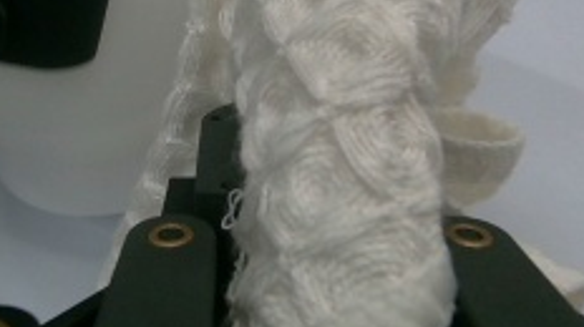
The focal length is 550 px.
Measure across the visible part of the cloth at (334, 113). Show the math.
True size: about 6.8 cm
Edge pixels: (179, 70), (511, 164)
Size in pixels = sqrt((511 - 179)^2 + (164 - 70)^2) = 345 px
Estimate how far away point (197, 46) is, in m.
0.10
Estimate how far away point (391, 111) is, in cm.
6.5
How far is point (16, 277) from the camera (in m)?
0.17
